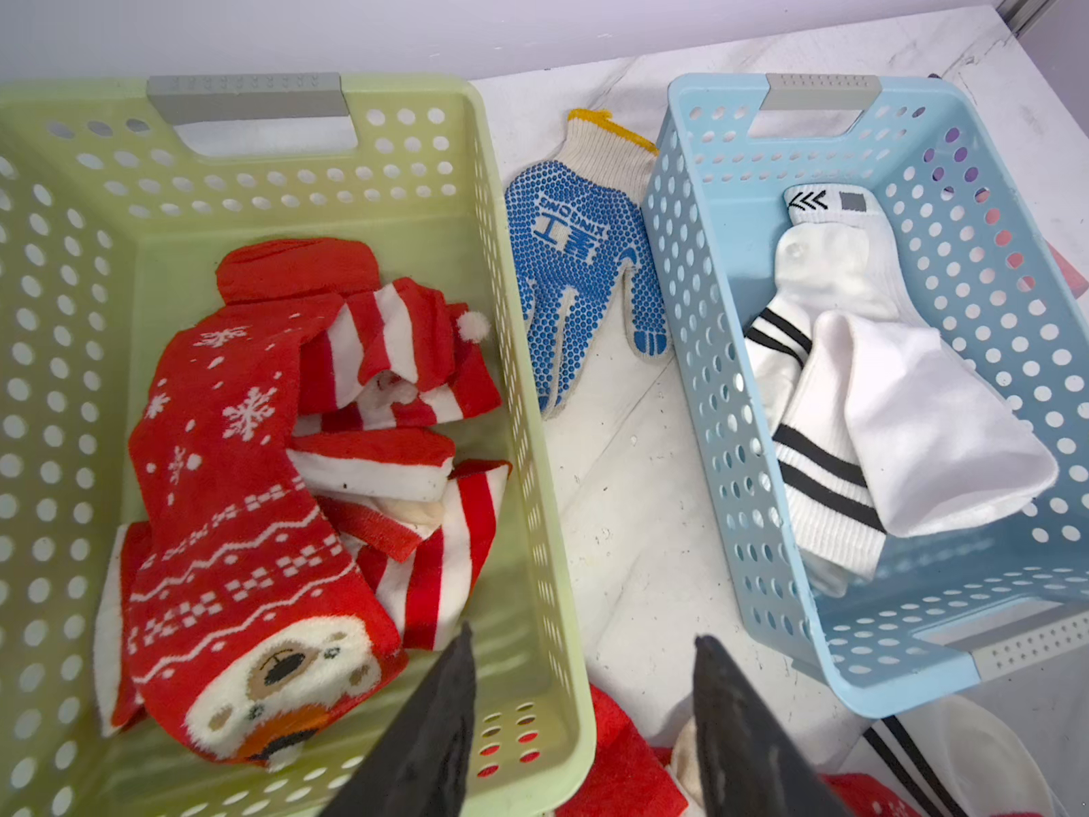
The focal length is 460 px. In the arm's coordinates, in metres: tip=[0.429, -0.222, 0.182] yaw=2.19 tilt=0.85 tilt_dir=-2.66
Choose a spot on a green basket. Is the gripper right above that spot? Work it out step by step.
Green basket: pixel (95, 222)
Where the gripper would land: (558, 632)
Gap right in the picture ≈ -0.237 m
Gap up in the picture ≈ 0.180 m
Picture right, in the arm's axes = (cos(yaw), sin(yaw)) = (cos(2.19), sin(2.19)) = (-0.580, 0.814)
Picture up, in the arm's axes = (-sin(yaw), cos(yaw)) = (-0.814, -0.580)
Move = gap right × picture right + gap up × picture up = -0.237 × (-0.580, 0.814) + 0.180 × (-0.814, -0.580) = (-0.009, -0.297) m
Target = tip + move = (0.429, -0.222) + (-0.009, -0.297) = (0.420, -0.519) m
Length of the move = √((-0.009)² + (-0.297)²) = 0.297 m
Lined up (within 0.02 m)? 0.297 ≥ 0.02, so no
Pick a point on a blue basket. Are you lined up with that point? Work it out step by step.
Blue basket: pixel (976, 602)
Where the gripper would land: (558, 632)
Gap right in the picture ≈ 0.218 m
Gap up in the picture ≈ 0.007 m
Picture right, in the arm's axes = (cos(yaw), sin(yaw)) = (cos(2.19), sin(2.19)) = (-0.580, 0.814)
Picture up, in the arm's axes = (-sin(yaw), cos(yaw)) = (-0.814, -0.580)
Move = gap right × picture right + gap up × picture up = 0.218 × (-0.580, 0.814) + 0.007 × (-0.814, -0.580) = (-0.132, 0.173) m
Target = tip + move = (0.429, -0.222) + (-0.132, 0.173) = (0.297, -0.049) m
Length of the move = √((-0.132)² + 0.173²) = 0.218 m
Lined up (within 0.02 m)? 0.218 ≥ 0.02, so no
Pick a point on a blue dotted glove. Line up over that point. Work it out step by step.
Blue dotted glove: pixel (581, 248)
Where the gripper would land: (558, 632)
Gap right in the picture ≈ 0.017 m
Gap up in the picture ≈ 0.213 m
Picture right, in the arm's axes = (cos(yaw), sin(yaw)) = (cos(2.19), sin(2.19)) = (-0.580, 0.814)
Picture up, in the arm's axes = (-sin(yaw), cos(yaw)) = (-0.814, -0.580)
Move = gap right × picture right + gap up × picture up = 0.017 × (-0.580, 0.814) + 0.213 × (-0.814, -0.580) = (-0.183, -0.110) m
Target = tip + move = (0.429, -0.222) + (-0.183, -0.110) = (0.246, -0.332) m
Length of the move = √((-0.183)² + (-0.110)²) = 0.214 m
Already lined up (within 0.02 m)? 0.214 ≥ 0.02, so no
